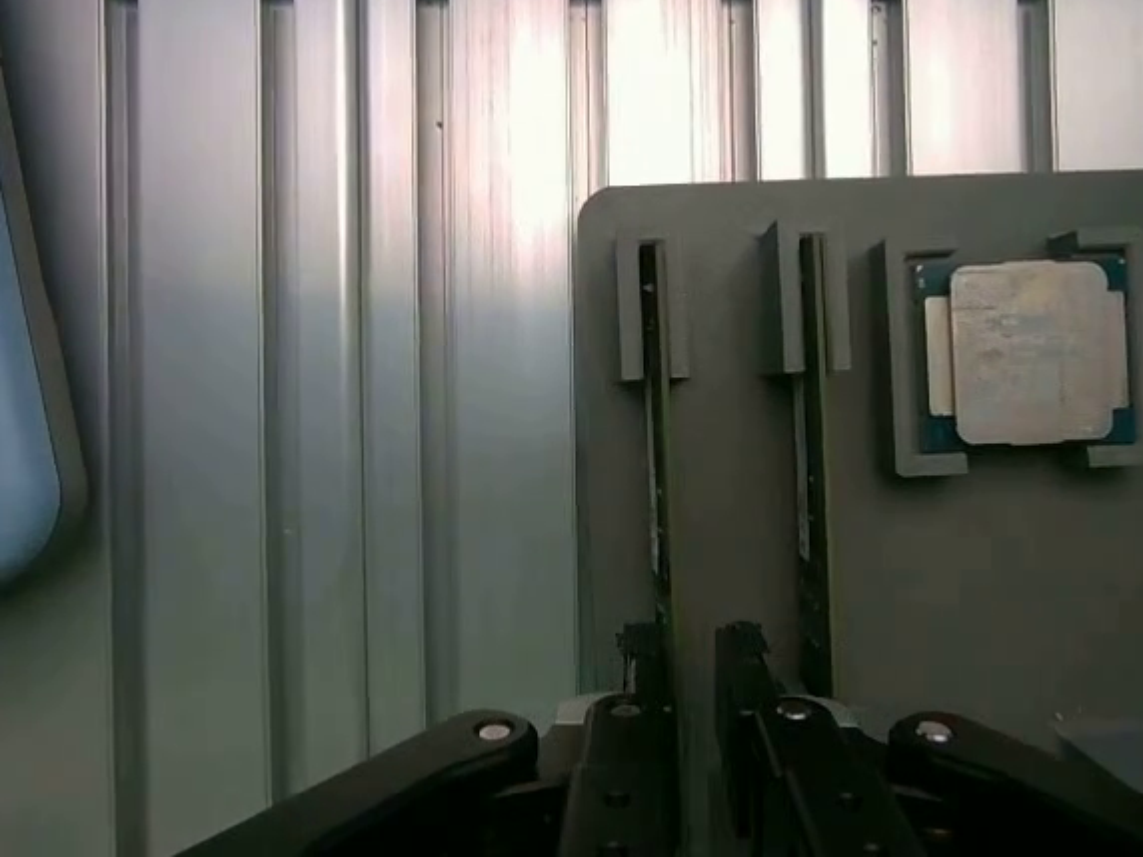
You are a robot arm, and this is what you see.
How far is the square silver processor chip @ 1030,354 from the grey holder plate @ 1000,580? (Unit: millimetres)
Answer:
58 millimetres
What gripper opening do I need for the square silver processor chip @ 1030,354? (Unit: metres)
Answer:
0.041 metres
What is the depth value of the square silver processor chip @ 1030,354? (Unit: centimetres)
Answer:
18.6 centimetres
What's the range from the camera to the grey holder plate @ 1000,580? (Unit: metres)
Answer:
0.198 metres
